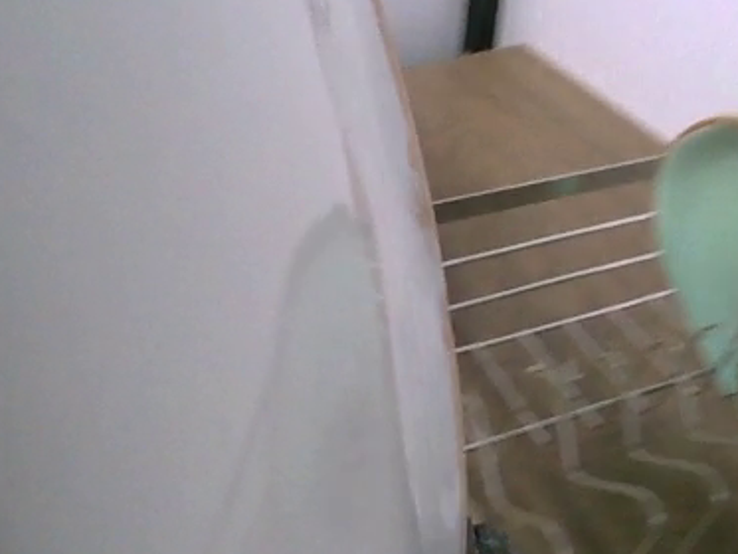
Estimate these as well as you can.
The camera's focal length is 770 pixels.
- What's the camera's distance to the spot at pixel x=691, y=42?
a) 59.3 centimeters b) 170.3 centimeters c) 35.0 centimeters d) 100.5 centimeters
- a
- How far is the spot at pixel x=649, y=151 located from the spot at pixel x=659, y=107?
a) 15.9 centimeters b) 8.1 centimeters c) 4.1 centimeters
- c
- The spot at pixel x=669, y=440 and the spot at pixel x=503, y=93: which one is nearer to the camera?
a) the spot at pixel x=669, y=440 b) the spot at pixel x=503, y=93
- a
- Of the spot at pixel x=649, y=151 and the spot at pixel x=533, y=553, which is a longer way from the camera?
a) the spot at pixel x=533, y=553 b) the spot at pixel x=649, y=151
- b
